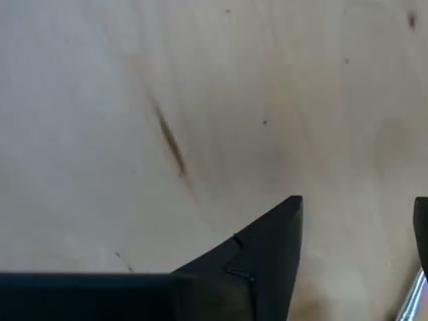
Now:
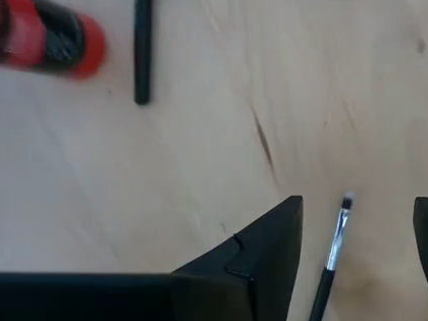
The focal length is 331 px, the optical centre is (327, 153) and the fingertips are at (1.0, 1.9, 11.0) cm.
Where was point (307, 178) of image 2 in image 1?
[236, 186]
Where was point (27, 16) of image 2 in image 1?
out of view
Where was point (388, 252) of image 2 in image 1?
[340, 271]
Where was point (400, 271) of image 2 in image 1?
[352, 289]
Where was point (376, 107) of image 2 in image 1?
[339, 101]
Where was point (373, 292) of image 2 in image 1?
[320, 313]
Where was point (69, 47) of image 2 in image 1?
out of view
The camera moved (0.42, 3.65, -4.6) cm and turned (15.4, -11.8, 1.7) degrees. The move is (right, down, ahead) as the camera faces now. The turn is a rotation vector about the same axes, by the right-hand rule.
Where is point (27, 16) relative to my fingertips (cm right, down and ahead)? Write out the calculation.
Match in image 1: out of view, so can't triangulate
Estimated depth ≈ 12.4 cm
Right of the camera ≈ -11.4 cm
Down from the camera ≈ -5.2 cm
From the fingertips = (right, down, depth) − fingertips = (-11.4, -5.2, 12.4) − (1.0, 1.9, 11.0) = (-12.4, -7.1, 1.4) cm
If I closed now, would that point be between the fingertips? no
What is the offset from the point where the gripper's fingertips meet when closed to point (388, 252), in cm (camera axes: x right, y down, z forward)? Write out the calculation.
Match in image 1: (340, 271)
Lens distortion: small
Without the rotation = (340, 271) rotated by (-15.4, 11.8, -1.7) degrees = (423, 390)
Shift in y = 390 − 252 = 138 px
Pixels from centre = 390 − 153 = 237 px
Depth = (focal length × move down − pixels from centre × move ahead) ÷ shift = (331 × 3.65 − 237 × (-4.6)) ÷ 138 = (1208.15 − (-1090.2)) ÷ 138 = 2298.35 ÷ 138 = 16.7 cm
Right of the camera = (x − centre x) × depth ÷ focal length = (388 − 327) × 16.7 ÷ 331 = 3.1 cm
Down from the camera = (y − centre y) × depth ÷ focal length = (252 − 153) × 16.7 ÷ 331 = 5.0 cm
From the fingertips = (right, down, depth) − fingertips = (3.1, 5.0, 16.7) − (1.0, 1.9, 11.0) = (2.1, 3.1, 5.7) cm
If I closed now, would that point be between the fingertips? no
